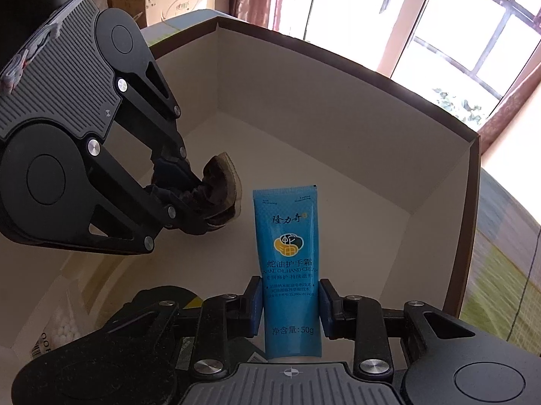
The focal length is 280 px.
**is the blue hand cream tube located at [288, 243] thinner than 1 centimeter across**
no

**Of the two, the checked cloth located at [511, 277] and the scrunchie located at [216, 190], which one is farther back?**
the checked cloth

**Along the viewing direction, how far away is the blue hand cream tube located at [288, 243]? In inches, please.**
6 inches

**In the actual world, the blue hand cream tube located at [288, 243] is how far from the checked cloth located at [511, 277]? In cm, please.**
28 centimeters

